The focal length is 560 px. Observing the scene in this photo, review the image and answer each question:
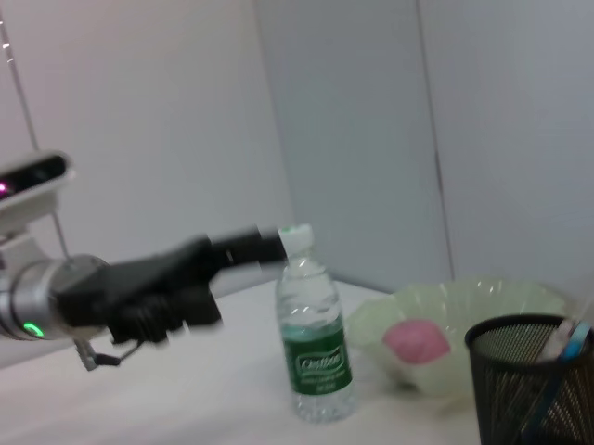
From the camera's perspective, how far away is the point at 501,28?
1.820 ft

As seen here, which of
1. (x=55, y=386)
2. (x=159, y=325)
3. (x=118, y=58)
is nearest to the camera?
(x=159, y=325)

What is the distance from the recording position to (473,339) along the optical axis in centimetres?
40.2

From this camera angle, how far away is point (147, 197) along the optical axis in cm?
89.7

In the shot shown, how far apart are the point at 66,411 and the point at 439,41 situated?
1.907 ft

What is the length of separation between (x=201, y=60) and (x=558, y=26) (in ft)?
1.908

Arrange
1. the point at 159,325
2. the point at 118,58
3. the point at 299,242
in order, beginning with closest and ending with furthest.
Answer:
the point at 159,325
the point at 299,242
the point at 118,58

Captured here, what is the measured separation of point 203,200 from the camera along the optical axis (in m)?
0.947

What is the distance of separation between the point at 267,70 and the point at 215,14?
125 mm

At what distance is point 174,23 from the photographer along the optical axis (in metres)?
0.896

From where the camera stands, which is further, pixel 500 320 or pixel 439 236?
pixel 439 236

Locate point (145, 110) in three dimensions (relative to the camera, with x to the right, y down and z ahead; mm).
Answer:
(-247, -177, 883)

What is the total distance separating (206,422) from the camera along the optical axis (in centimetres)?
55.0

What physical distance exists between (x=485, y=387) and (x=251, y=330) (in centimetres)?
46.0

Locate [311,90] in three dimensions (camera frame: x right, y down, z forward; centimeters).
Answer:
(1.3, -20.9, 88.1)

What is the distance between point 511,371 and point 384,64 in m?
0.472

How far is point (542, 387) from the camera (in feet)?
1.140

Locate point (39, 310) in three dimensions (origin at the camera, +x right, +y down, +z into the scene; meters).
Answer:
(-0.196, 0.064, 0.421)

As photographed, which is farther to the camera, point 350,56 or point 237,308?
point 237,308

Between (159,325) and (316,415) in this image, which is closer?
(159,325)

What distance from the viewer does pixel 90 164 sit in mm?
848

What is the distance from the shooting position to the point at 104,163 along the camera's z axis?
0.859 m

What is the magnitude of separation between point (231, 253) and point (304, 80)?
50.7 centimetres
